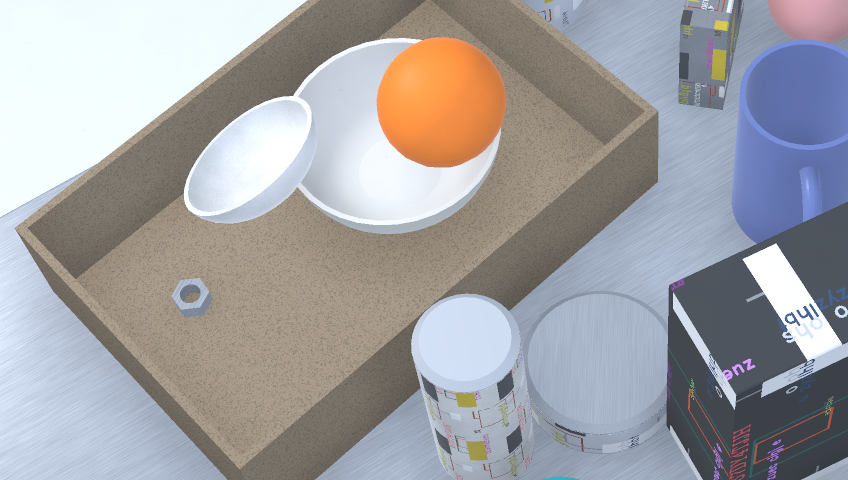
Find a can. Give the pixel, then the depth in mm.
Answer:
(598,371), 972 mm

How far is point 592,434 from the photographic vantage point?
3.150ft

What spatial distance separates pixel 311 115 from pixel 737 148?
233 mm

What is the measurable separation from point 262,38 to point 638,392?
29.9 centimetres

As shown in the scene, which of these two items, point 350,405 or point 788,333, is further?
point 350,405

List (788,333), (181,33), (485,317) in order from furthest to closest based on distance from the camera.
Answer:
(181,33) > (485,317) > (788,333)

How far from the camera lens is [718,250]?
1039 millimetres

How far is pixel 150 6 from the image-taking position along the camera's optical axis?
7.779ft

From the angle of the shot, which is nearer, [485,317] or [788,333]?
[788,333]

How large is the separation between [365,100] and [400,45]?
42mm

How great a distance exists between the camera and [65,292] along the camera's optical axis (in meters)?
1.022

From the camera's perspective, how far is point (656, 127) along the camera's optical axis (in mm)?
1013

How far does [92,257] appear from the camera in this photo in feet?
3.512

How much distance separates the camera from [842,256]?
0.845 metres

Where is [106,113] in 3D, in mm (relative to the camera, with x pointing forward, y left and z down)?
(2295, 399, -159)

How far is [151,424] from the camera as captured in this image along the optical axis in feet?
3.360

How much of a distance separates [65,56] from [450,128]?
4.752 feet

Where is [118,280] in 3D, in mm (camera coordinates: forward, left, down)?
(1069, 179, 24)
